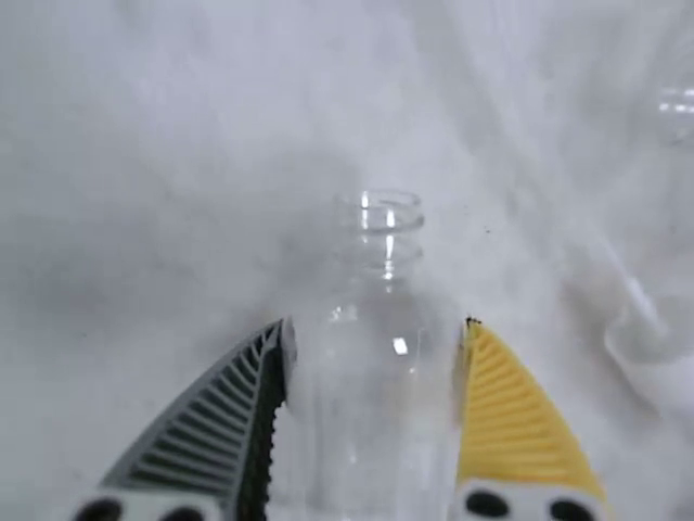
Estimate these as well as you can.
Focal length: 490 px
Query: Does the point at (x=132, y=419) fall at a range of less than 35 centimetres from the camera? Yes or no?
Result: yes
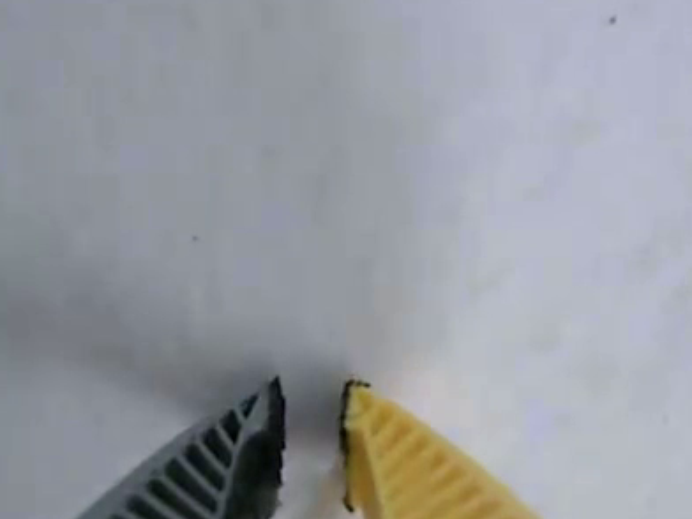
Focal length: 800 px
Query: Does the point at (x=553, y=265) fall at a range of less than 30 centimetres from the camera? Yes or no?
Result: yes
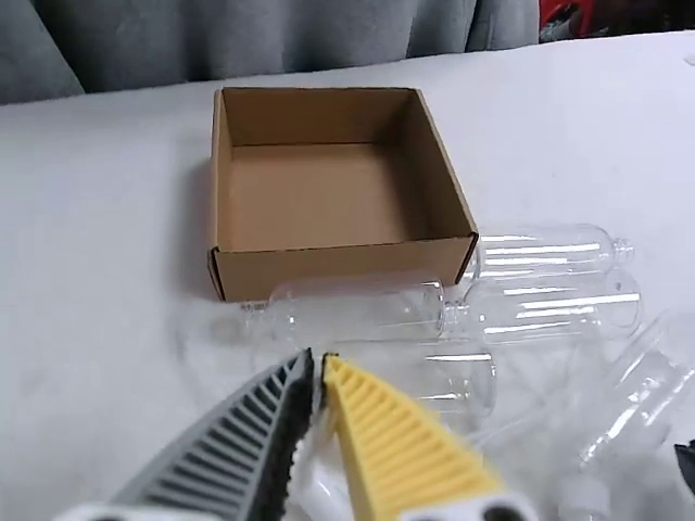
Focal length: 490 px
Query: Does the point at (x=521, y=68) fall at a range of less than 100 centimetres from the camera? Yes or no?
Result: yes
